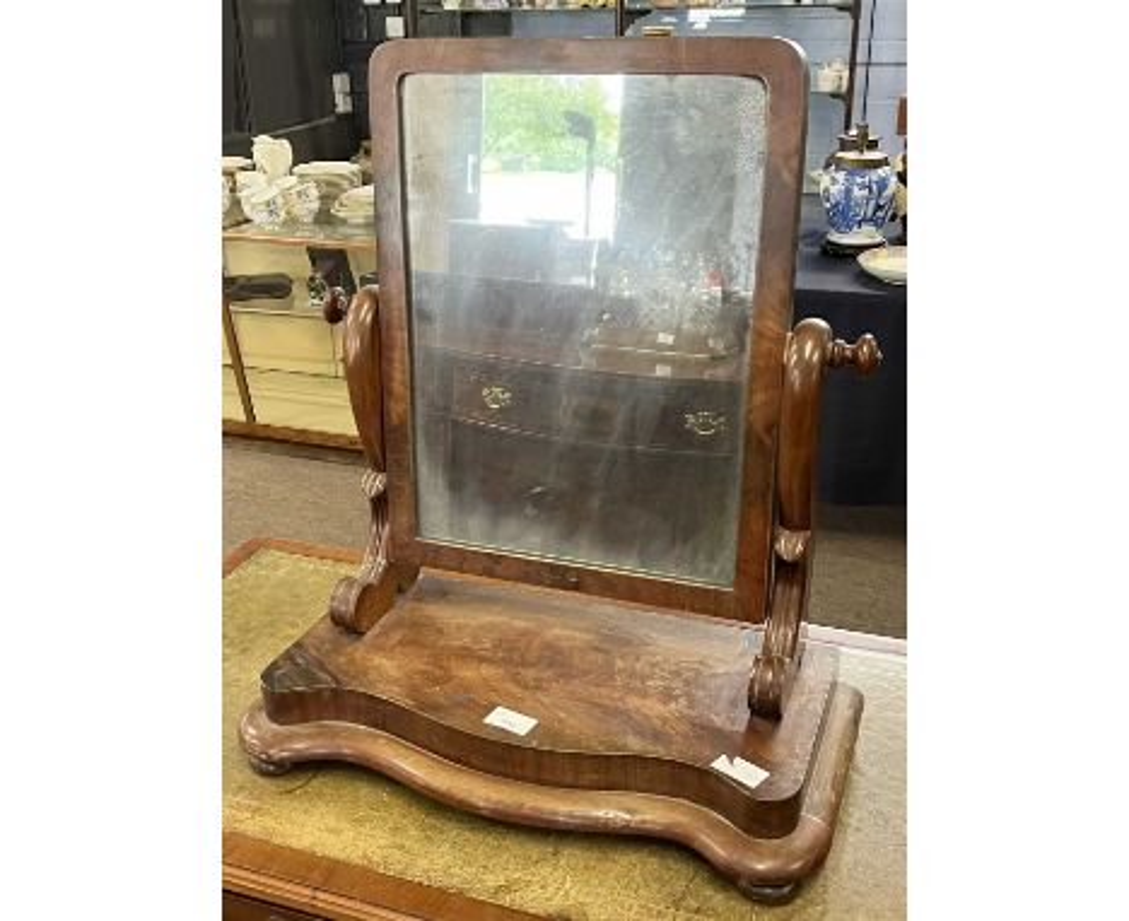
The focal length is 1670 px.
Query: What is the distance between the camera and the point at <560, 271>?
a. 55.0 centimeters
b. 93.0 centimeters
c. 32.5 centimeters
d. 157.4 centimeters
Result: d.
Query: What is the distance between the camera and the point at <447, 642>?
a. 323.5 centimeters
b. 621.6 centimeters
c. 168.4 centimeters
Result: c.
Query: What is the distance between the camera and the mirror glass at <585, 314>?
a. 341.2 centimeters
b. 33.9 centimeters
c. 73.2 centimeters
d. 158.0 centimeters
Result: d.
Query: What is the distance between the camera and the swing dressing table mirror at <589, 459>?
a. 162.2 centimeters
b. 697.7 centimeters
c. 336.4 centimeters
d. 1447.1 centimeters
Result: a.
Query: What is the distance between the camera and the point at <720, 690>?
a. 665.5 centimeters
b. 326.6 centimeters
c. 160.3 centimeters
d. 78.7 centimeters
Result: c.
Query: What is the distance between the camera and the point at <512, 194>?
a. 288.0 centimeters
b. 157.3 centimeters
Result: b.
